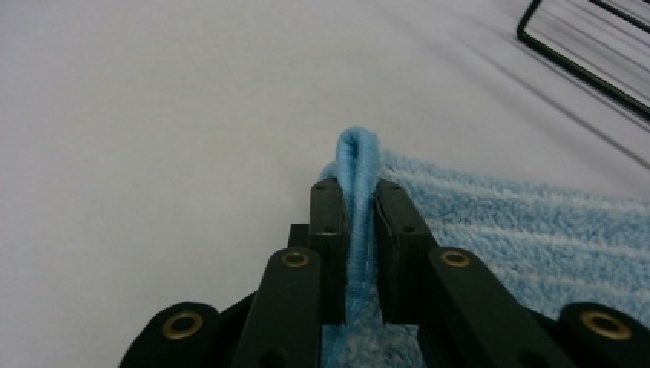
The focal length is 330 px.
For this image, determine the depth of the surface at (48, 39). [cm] about 17.4 cm
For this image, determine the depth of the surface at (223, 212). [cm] about 13.6 cm
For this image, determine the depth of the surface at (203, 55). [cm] about 17.2 cm
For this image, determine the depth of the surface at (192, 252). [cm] about 12.9 cm
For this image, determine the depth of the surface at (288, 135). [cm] about 15.3 cm
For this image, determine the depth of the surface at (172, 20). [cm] about 18.3 cm
